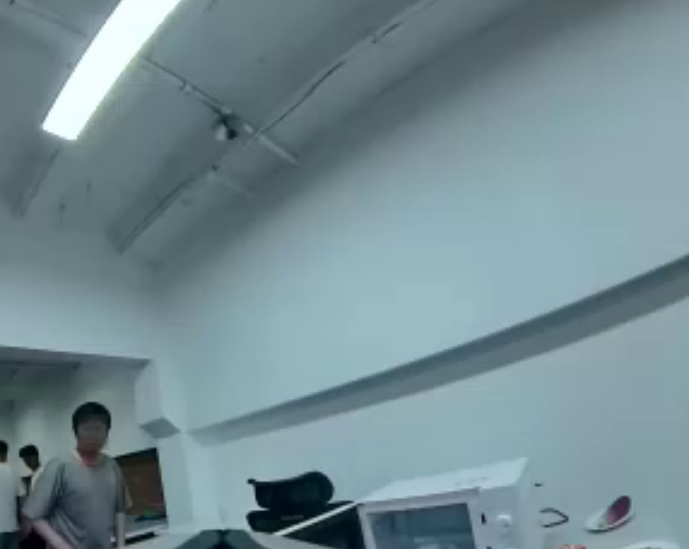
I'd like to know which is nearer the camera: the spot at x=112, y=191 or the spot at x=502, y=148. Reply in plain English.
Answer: That's the spot at x=502, y=148.
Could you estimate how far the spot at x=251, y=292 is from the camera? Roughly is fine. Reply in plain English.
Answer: Its depth is about 253 centimetres.
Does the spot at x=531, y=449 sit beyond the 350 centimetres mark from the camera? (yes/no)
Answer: No
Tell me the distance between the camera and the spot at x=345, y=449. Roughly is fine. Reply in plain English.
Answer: About 205 centimetres.
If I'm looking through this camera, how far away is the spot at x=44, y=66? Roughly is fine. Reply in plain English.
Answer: It's 157 centimetres away.
